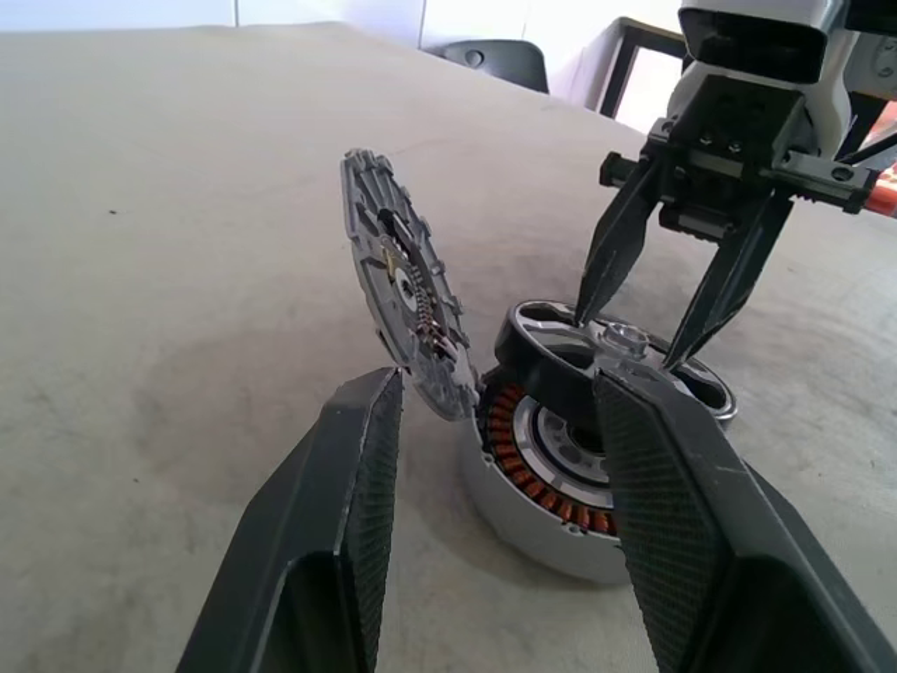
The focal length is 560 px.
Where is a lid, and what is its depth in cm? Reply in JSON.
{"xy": [415, 309], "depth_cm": 16.2}
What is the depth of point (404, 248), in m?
0.175
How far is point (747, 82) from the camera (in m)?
0.192
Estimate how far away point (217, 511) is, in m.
0.164
